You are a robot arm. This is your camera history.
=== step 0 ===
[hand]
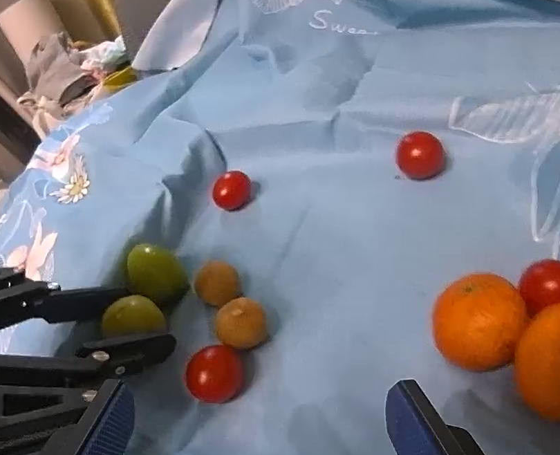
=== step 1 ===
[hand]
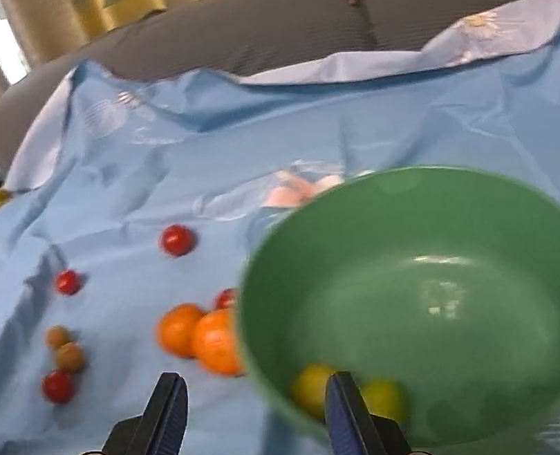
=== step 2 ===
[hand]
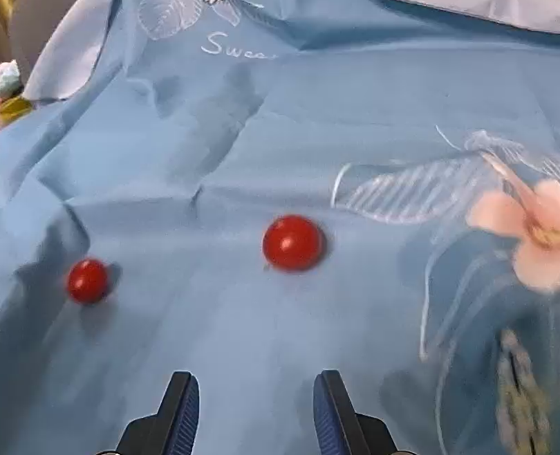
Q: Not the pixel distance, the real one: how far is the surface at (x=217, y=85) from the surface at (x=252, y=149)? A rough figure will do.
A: 113 mm
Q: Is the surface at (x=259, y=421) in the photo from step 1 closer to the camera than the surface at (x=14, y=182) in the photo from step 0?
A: yes
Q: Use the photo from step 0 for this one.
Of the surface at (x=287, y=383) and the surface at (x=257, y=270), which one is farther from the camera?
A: the surface at (x=257, y=270)
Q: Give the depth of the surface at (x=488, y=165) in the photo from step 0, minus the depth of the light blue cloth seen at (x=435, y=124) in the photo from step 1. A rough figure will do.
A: -199 mm
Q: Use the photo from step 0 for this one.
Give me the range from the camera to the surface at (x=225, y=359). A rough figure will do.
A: 189 mm
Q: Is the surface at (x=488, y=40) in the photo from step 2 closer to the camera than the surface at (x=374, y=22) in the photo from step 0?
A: yes
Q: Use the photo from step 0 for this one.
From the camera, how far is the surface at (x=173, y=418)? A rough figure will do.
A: 190 mm
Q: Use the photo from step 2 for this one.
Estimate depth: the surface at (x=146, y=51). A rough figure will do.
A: 448 mm
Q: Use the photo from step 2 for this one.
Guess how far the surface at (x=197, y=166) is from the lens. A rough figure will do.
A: 280 mm
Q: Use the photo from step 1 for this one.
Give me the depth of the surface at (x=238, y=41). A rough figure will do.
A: 639 mm
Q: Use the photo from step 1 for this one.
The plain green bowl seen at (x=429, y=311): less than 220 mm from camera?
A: no
